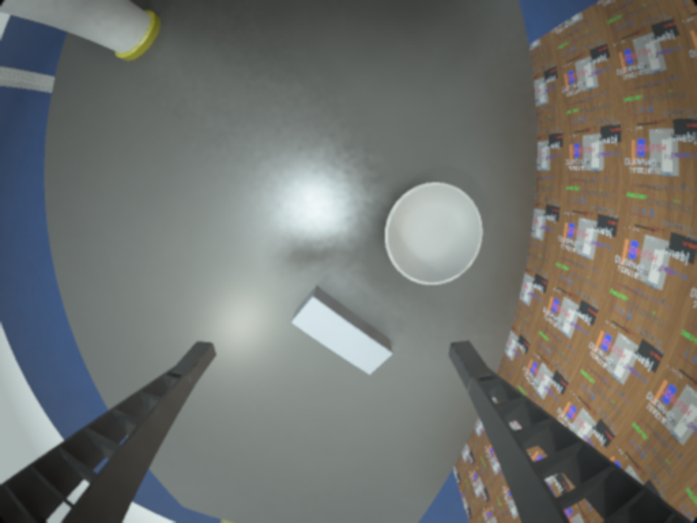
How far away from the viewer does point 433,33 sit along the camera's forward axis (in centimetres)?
24.4

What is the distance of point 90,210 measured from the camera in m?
0.30

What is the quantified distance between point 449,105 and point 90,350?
82.3cm

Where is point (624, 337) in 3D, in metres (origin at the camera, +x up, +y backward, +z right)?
(-0.138, -0.289, 0.503)

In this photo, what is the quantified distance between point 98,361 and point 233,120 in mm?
600

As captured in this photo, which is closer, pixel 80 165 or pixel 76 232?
pixel 80 165

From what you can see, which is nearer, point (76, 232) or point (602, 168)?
point (76, 232)

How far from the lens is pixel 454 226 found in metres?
0.31

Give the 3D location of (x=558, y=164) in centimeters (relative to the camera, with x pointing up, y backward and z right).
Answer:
(23.7, -48.1, 51.1)

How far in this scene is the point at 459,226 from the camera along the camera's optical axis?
0.31 meters

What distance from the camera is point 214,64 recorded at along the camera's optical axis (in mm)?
255

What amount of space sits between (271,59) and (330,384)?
460 mm

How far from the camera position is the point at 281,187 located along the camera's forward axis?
303 mm

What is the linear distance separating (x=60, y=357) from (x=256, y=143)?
8.648 feet

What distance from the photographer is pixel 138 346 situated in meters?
0.37

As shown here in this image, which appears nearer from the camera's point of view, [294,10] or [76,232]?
[294,10]

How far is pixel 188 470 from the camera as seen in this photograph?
0.49 meters
